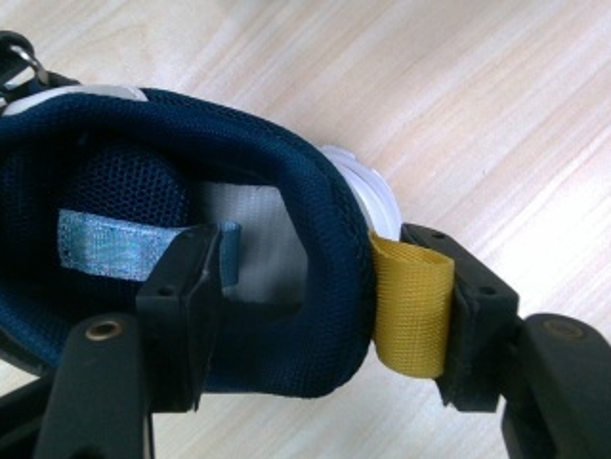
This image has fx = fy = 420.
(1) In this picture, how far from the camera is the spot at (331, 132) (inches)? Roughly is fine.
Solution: 7 in
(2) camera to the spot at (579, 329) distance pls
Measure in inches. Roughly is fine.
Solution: 3 in
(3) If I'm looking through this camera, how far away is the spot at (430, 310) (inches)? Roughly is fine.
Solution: 3 in
